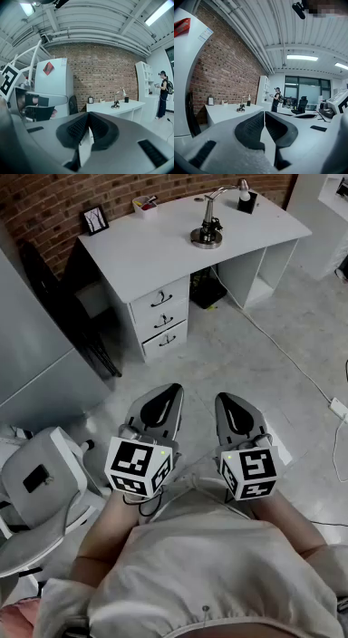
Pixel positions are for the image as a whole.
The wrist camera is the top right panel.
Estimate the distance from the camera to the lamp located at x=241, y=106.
Roughly 0.84 metres.
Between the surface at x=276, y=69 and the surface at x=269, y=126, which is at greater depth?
The surface at x=276, y=69.
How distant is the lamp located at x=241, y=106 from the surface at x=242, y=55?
Roughly 1.34 metres.
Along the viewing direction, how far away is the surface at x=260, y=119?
Roughly 0.09 metres.
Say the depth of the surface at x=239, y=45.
Roughly 1.12 metres.
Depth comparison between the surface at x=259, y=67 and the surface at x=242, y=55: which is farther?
The surface at x=259, y=67.
